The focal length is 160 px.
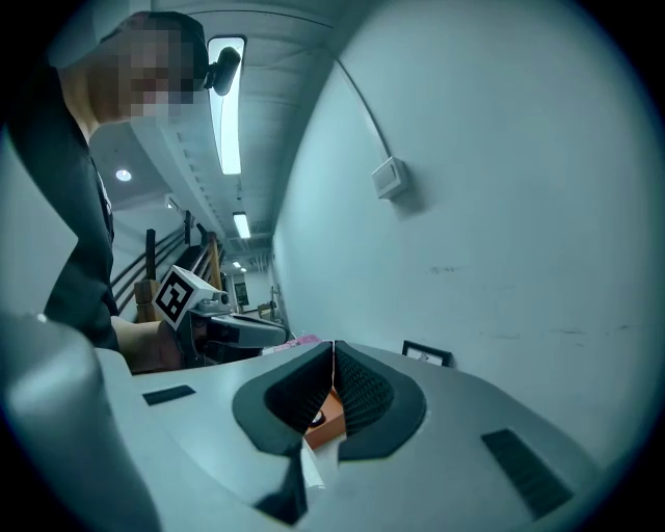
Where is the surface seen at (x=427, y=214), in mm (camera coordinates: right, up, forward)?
(225, 124, 335)

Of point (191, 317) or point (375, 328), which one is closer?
point (191, 317)

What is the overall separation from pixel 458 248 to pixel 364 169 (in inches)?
15.97

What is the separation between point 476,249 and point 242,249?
4.405 m

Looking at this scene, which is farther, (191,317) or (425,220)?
(425,220)

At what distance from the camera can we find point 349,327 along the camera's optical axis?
2.538 feet

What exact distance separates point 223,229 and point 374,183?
3716mm

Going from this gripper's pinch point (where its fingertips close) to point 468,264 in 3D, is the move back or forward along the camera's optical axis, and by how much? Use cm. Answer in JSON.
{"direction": "forward", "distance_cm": 16.0}

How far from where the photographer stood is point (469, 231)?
255 mm

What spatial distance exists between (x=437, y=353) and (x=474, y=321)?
13.4cm

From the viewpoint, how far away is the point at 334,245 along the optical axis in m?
0.795

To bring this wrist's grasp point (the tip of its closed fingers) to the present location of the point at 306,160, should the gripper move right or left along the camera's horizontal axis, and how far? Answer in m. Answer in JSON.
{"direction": "left", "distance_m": 0.192}

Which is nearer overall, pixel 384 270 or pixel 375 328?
pixel 384 270

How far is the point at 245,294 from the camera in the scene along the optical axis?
3976 mm

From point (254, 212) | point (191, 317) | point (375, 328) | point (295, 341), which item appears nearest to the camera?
point (191, 317)

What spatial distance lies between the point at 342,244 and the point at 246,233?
2.807 metres

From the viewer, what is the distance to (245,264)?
385.0 cm

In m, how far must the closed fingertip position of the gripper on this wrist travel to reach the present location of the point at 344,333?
0.801

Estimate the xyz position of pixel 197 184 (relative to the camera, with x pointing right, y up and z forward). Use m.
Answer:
(-1.776, 1.069, 1.530)

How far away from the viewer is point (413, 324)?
41.7 centimetres

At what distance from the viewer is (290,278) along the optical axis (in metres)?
2.084

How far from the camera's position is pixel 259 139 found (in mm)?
1260

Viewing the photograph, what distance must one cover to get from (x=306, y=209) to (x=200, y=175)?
161.9cm

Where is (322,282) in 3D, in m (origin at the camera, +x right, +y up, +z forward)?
(-0.073, -0.104, 1.013)

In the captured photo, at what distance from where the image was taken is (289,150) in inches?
52.85

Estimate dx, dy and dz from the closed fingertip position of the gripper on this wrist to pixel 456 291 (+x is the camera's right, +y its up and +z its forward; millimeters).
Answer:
(280, -3, 189)

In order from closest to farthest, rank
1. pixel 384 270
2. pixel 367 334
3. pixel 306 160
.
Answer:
pixel 384 270
pixel 367 334
pixel 306 160
